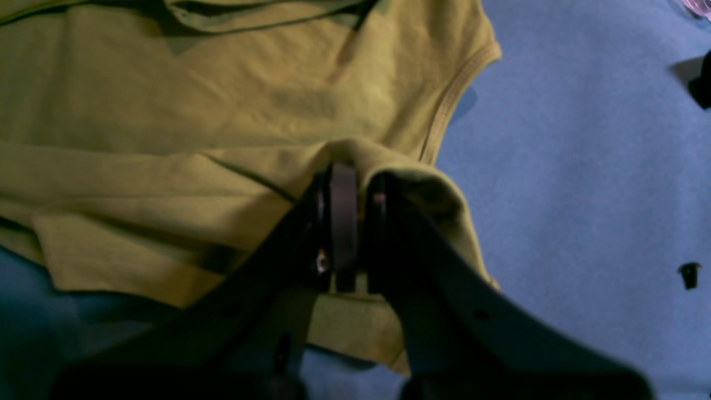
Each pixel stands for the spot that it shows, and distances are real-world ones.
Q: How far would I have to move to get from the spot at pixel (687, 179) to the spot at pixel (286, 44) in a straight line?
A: 253 millimeters.
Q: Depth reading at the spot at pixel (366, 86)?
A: 181 millimeters.
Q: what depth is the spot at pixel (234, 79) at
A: 184 millimeters.
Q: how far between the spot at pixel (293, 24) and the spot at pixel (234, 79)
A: 52 millimeters.
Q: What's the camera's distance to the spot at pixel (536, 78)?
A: 189 millimeters.
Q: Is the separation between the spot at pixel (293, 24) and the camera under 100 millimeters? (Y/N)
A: N.
